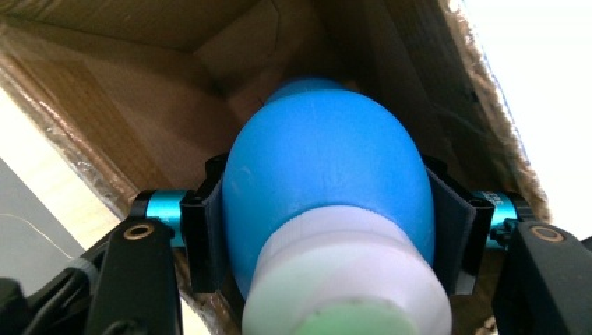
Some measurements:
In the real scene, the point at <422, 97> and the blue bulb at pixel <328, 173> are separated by 3.9cm, point to point.
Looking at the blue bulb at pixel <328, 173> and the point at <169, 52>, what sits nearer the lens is the blue bulb at pixel <328, 173>.
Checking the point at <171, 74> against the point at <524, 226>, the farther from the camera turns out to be the point at <171, 74>.
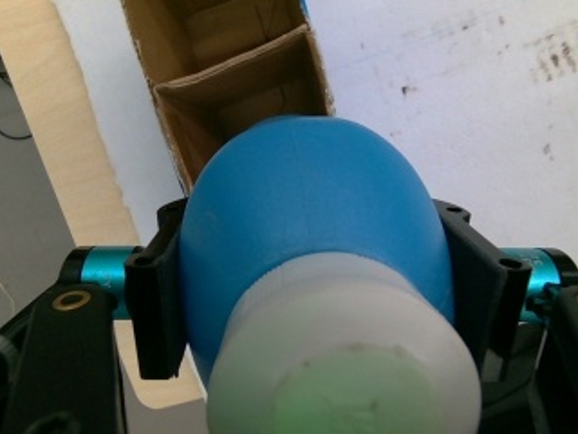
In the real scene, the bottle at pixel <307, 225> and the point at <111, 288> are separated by 4.4cm, point to point.
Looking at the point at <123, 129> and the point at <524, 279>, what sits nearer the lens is the point at <524, 279>.
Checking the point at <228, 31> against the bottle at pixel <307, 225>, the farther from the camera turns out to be the point at <228, 31>.
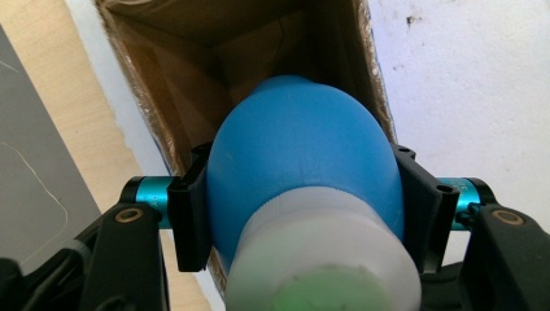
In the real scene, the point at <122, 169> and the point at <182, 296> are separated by 17.5cm, point to point.
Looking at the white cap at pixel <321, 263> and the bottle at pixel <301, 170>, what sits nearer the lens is the white cap.
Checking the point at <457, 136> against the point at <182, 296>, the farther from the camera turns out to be the point at <182, 296>.
